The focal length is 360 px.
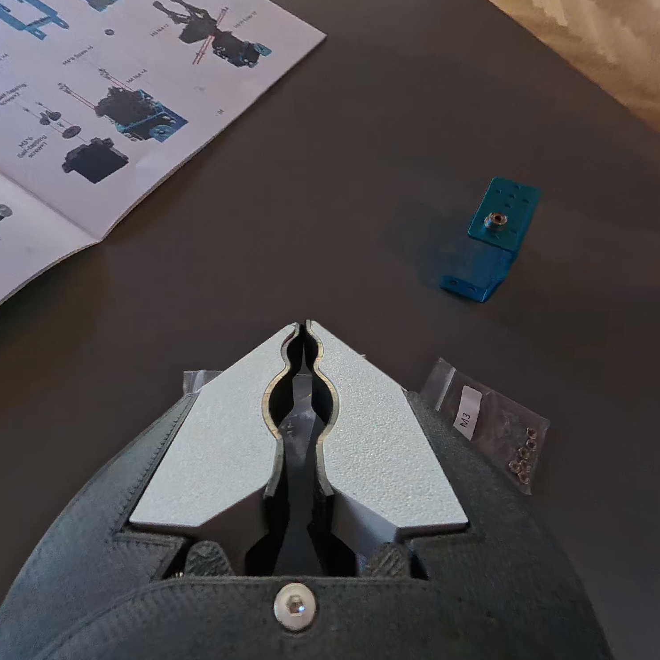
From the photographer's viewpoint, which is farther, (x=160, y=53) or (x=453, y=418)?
(x=160, y=53)

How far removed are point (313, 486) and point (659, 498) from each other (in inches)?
6.69

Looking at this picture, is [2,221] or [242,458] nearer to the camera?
[242,458]

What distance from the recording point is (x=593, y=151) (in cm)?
27.0

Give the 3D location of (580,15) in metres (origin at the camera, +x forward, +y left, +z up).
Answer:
(2.514, -1.537, 1.928)

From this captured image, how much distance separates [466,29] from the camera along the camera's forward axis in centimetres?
29.5

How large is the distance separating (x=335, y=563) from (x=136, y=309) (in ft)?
0.458

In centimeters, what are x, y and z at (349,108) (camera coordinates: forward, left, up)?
(23.8, -1.0, 13.7)

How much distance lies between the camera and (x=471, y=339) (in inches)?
7.52

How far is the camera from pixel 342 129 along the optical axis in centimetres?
23.0

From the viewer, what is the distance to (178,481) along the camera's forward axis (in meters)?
0.068

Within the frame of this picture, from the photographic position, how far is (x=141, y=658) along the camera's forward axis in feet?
0.133

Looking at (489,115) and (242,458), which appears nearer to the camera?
(242,458)

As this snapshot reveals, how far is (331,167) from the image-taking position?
0.711 feet

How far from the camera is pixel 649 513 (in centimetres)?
17.4

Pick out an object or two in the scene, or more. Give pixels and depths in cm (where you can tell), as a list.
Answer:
- open instruction manual (42, 93): 19.2 cm
- blue metal bracket (489, 245)
- dark table (295, 172): 21.0 cm

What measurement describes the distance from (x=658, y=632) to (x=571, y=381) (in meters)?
0.112

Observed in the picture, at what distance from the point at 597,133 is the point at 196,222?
0.937ft
